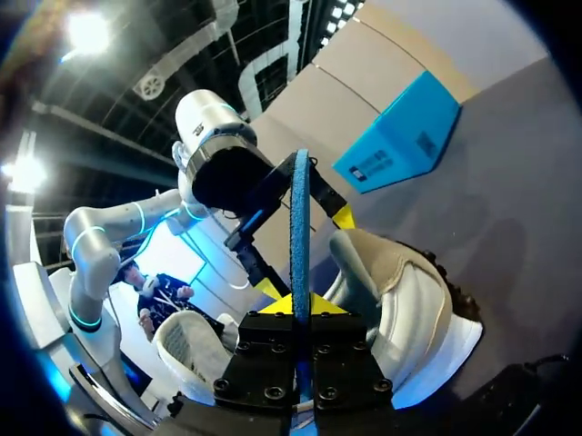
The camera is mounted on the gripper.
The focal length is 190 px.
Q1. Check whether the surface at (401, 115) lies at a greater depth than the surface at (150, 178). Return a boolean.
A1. false

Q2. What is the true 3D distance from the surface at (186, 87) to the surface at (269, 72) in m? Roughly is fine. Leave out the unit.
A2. 2.4

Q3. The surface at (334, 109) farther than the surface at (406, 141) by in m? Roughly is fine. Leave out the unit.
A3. 1.4

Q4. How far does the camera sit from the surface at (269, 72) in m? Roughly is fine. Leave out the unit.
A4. 4.2

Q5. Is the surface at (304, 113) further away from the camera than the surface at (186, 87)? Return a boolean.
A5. false

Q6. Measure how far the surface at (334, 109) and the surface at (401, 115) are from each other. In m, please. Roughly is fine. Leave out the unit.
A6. 1.8

